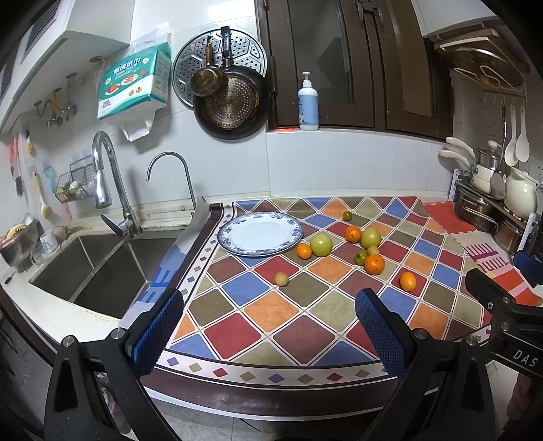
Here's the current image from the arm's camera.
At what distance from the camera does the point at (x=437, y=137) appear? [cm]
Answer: ~55.9 cm.
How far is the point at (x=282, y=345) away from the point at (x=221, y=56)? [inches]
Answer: ~27.2 in.
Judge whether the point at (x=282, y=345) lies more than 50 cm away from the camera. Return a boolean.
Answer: False
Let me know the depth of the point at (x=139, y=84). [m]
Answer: ~0.378 m.
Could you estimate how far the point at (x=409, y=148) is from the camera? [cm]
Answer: ~54.4 cm.
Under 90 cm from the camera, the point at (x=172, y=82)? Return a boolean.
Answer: True
